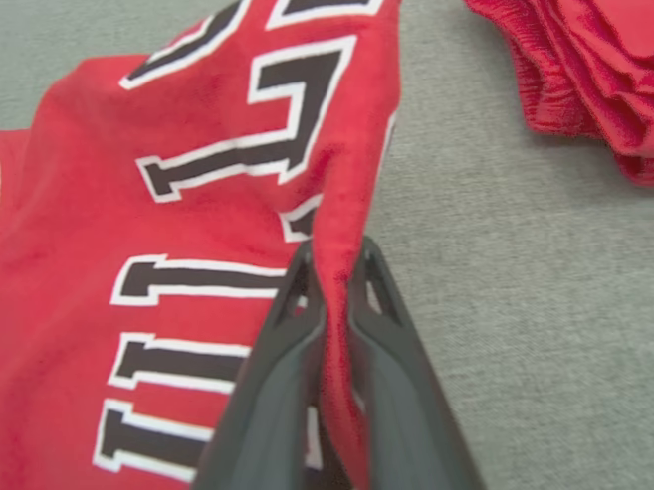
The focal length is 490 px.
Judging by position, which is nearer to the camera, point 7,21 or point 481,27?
point 481,27

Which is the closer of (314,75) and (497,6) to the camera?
(314,75)

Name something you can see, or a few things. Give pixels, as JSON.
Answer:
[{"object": "red cloth", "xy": [97, 253]}]

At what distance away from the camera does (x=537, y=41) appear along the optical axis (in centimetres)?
18.2

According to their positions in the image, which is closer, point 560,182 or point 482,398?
point 482,398

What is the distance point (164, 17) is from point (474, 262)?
0.207 m

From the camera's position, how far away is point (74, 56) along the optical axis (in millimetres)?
247

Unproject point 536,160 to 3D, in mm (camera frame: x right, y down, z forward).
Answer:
(81, -33, 190)

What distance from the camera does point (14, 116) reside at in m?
0.229

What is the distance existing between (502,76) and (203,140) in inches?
5.88

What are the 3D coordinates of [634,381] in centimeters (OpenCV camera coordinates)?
(9.4, 4.2, 15.4)

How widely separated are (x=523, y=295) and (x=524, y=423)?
0.133ft

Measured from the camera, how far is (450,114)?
0.203 meters

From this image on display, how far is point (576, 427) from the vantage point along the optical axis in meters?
0.151

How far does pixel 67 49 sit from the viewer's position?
0.822 feet

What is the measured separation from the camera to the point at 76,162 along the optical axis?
0.460 ft

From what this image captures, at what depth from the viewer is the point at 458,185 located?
188mm

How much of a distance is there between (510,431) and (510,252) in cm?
5.9
